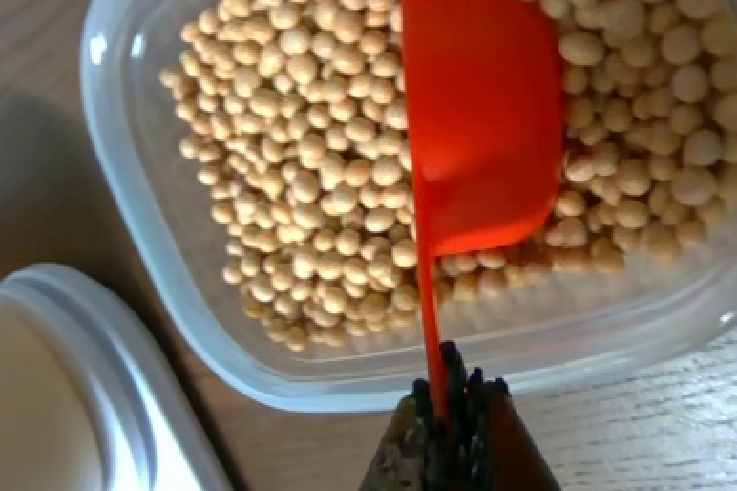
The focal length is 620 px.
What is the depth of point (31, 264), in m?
0.357
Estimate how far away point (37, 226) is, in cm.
34.0
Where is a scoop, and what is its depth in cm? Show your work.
Pixel: (478, 41)
Endpoints: (416, 190), (556, 180)
Apparent size = sqrt((556 - 416)^2 + (190 - 180)^2) = 140 px
True size: about 2.6 cm
Distance from the camera = focal length * true size / apparent size = 620 * 2.6 / 140 = 11.5 cm
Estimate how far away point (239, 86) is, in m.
0.159
